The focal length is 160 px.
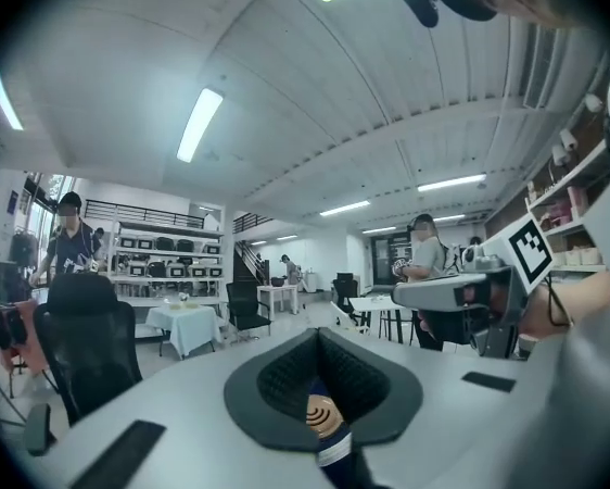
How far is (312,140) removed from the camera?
2.029 meters

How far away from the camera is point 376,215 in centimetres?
499.1

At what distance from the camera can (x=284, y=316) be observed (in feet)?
12.188

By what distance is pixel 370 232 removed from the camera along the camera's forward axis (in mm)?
5342

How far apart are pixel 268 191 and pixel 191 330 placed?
272.7cm

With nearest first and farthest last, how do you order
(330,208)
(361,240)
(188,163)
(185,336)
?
1. (185,336)
2. (188,163)
3. (330,208)
4. (361,240)

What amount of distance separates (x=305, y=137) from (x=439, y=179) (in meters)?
2.812

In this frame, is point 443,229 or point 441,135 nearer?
point 441,135

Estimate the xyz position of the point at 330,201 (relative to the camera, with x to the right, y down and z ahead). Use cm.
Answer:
(63.4, -108.6, 402.0)

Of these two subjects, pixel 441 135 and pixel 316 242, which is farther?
pixel 316 242

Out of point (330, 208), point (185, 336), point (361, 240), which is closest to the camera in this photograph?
point (185, 336)

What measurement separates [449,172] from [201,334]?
188.15 inches

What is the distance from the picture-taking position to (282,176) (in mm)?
2897

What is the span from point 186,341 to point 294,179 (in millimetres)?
2810

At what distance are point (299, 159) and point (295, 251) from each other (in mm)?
3665

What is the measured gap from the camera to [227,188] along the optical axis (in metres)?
3.241

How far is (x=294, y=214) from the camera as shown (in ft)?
16.092

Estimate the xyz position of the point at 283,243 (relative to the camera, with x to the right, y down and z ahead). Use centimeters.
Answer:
(-77.1, -2.3, 593.1)

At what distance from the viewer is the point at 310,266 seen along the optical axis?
5.554 metres

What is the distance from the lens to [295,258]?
5.710 m

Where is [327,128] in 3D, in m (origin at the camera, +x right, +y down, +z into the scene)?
(0.259, -1.455, 1.808)

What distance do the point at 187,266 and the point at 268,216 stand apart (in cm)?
232.8

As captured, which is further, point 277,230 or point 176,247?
point 277,230
